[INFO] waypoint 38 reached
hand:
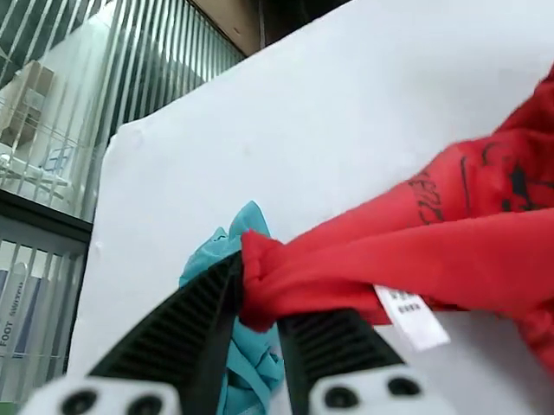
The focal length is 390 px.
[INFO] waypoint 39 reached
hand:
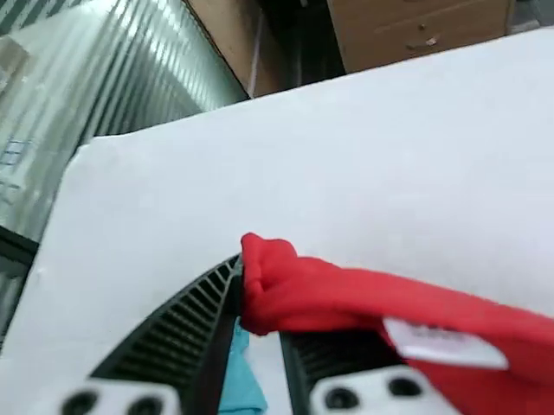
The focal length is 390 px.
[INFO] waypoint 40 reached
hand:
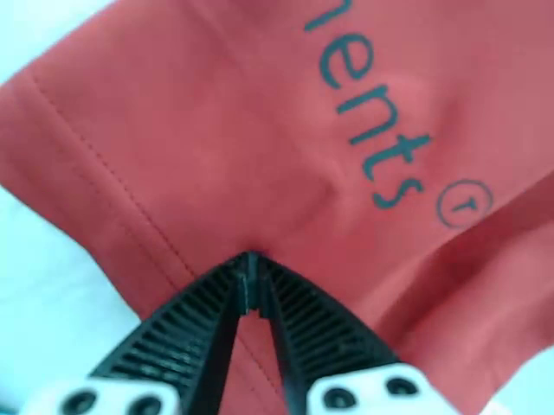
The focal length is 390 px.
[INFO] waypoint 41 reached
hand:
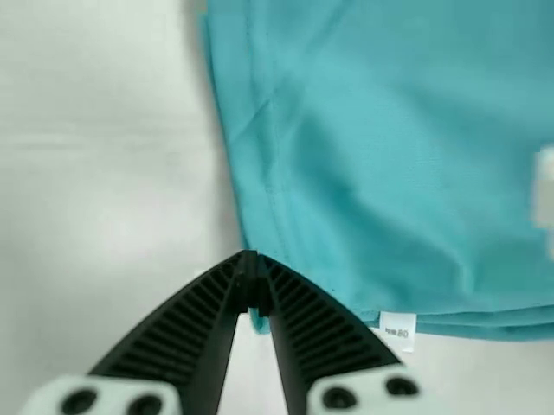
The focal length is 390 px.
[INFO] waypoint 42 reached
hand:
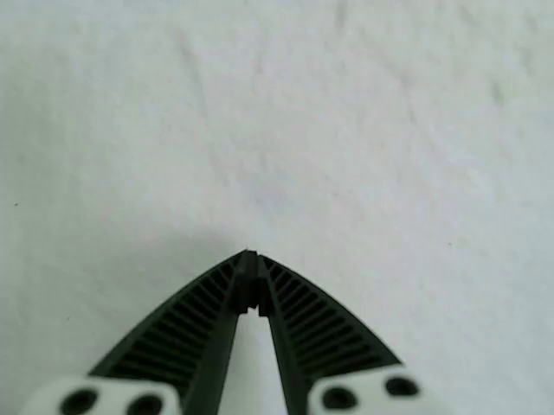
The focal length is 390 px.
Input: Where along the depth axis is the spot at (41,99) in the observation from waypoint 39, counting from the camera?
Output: Approximately 72.2 centimetres
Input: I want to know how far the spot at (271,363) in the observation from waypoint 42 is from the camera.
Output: Approximately 13.4 centimetres
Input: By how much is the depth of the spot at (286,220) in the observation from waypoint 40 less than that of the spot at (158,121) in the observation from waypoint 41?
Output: 3.1 centimetres
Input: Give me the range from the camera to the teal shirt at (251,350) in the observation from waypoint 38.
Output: Approximately 34.3 centimetres
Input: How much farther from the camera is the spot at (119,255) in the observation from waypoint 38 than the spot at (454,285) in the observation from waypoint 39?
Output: 22.5 centimetres
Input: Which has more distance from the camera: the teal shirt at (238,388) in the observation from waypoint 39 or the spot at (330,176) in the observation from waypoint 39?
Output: The spot at (330,176) in the observation from waypoint 39
